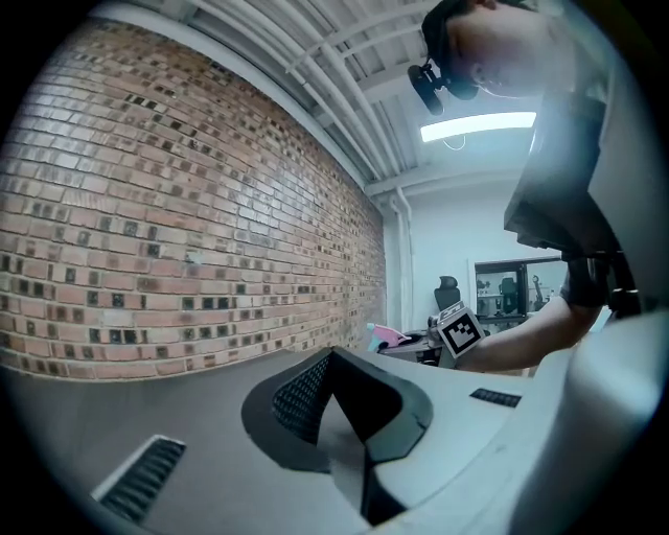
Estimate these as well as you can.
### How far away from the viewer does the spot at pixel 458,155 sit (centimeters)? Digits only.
171.0

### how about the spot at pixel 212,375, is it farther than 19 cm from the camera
yes

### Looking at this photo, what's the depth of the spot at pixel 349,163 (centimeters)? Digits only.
179.9

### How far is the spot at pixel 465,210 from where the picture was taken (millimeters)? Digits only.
2013

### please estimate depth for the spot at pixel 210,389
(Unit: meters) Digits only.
0.343

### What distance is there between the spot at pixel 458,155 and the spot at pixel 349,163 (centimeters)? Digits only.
168.5

